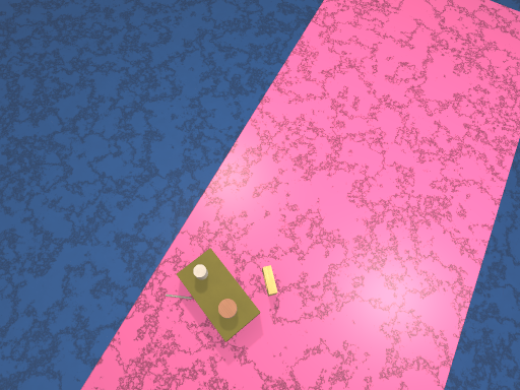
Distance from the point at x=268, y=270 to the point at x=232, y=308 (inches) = 5.1
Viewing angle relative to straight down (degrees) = 21
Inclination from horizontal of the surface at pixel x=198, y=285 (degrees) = 0
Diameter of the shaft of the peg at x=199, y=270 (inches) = 1.1
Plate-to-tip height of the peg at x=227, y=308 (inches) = 1.2
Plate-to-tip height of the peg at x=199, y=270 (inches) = 1.6
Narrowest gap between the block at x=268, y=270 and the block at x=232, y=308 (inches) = 1.6
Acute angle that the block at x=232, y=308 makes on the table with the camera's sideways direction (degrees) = 51
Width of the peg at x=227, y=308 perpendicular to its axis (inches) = 1.6
